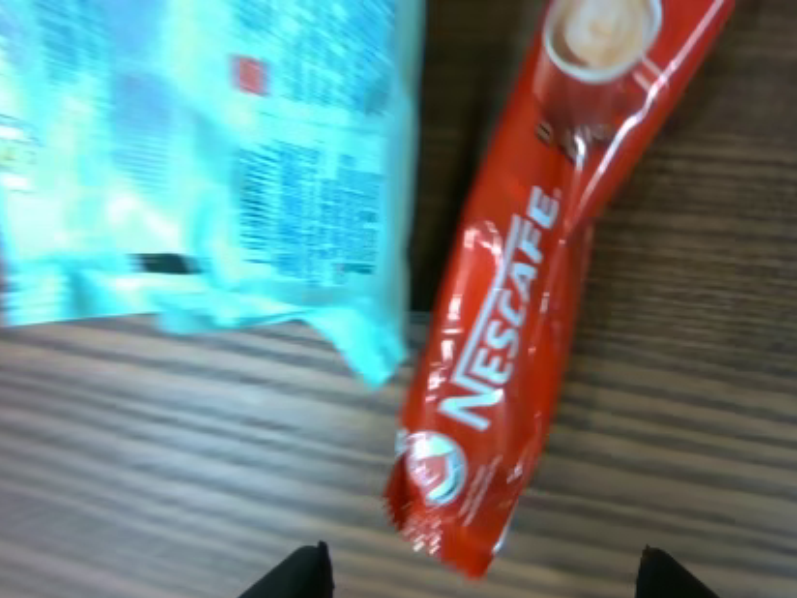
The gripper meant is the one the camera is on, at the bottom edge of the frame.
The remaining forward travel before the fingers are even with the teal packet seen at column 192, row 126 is 3.2 centimeters.
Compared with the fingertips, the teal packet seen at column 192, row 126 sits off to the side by 4.6 centimeters to the left.
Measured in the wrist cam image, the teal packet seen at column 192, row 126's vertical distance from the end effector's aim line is 6.2 centimeters up.
